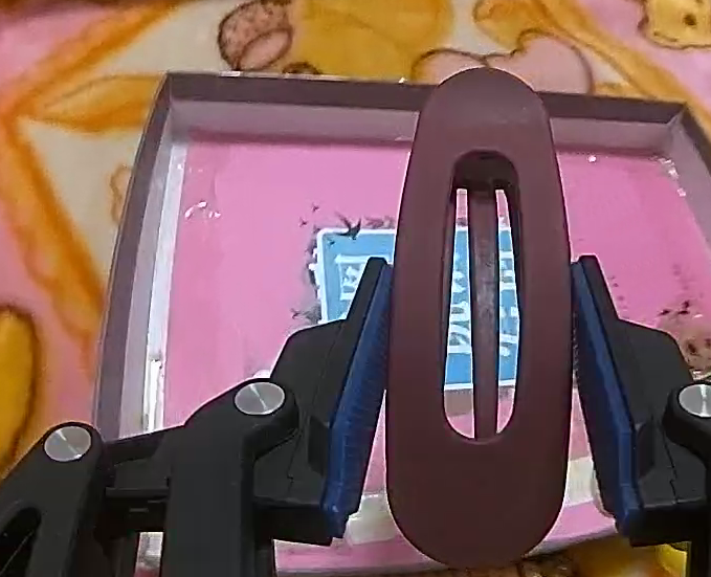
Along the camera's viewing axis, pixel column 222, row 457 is 79 millimeters out.
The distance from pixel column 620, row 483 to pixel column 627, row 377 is 18 millimeters.
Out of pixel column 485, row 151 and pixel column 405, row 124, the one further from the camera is pixel column 405, row 124.
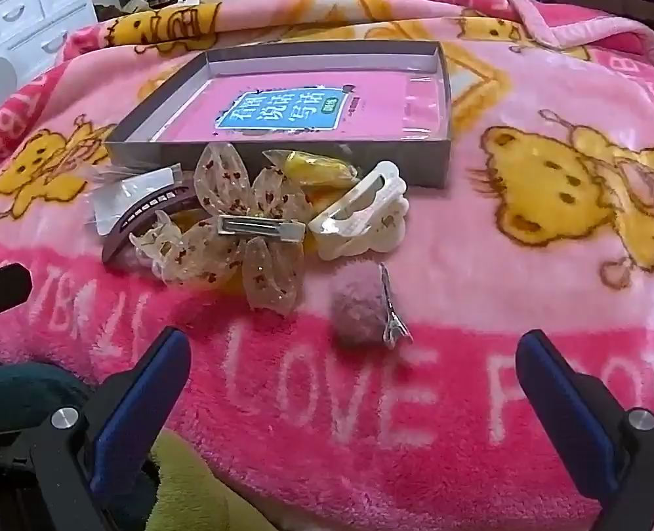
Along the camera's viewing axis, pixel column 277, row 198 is 226 millimeters out.
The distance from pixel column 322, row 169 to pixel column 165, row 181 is 135 millimeters.
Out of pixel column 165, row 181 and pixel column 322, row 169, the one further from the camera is pixel column 165, row 181.
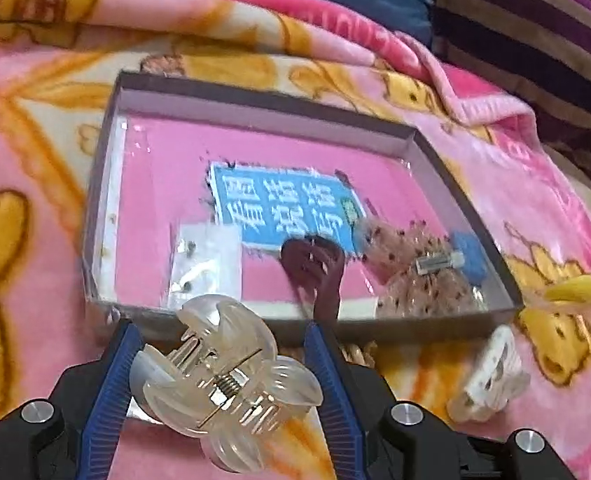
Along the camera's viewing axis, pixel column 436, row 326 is 260 millimeters out.
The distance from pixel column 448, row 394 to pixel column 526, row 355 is 106 millimeters.
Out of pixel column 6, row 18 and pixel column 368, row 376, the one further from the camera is pixel column 6, row 18.
